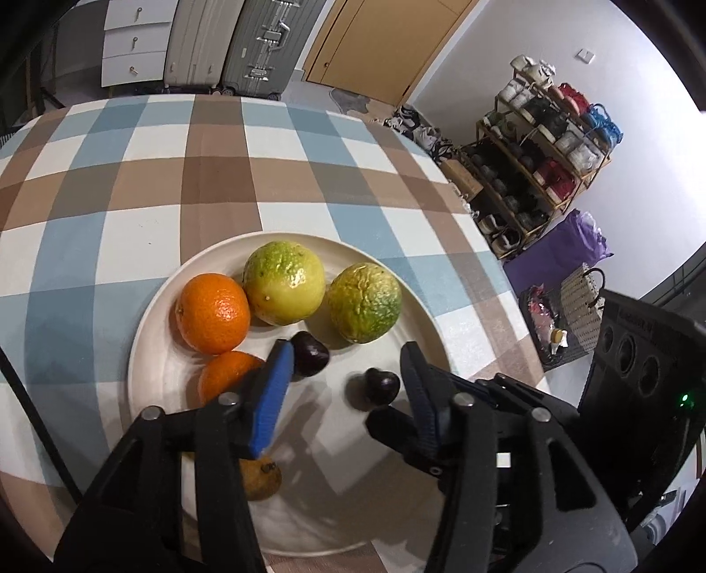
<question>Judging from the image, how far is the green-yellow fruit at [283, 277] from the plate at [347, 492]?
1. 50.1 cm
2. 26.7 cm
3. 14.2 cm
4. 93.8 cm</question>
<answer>3</answer>
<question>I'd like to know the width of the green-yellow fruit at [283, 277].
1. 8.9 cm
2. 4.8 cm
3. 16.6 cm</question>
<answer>2</answer>
